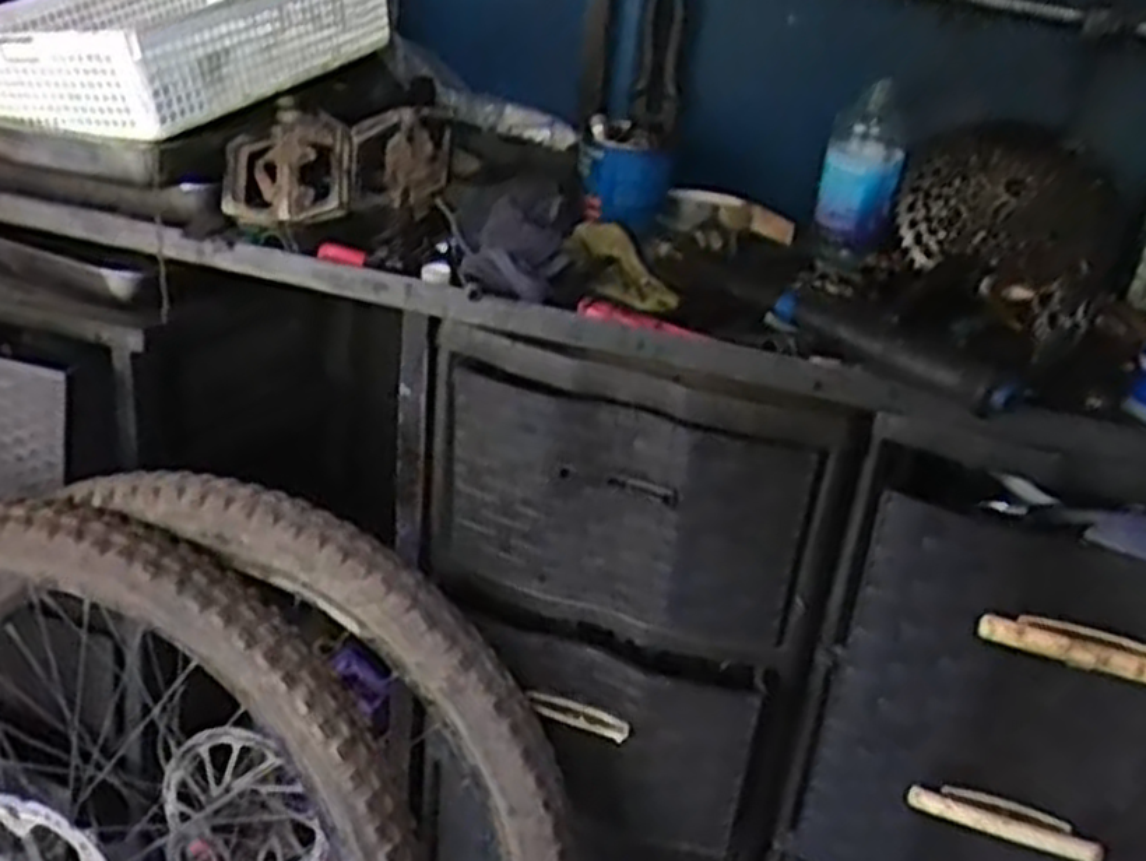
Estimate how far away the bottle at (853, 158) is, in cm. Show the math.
Edge pixels: (885, 77), (839, 258)
Real size ≈ 19.4 cm
Size in pixels = √((885 - 839)² + (258 - 77)²) = 187 px
Focal length ≈ 1070 px
Distance from the camera = focal length · real size / size in pixels = 1070 · 19.4 / 187 = 111.0 cm
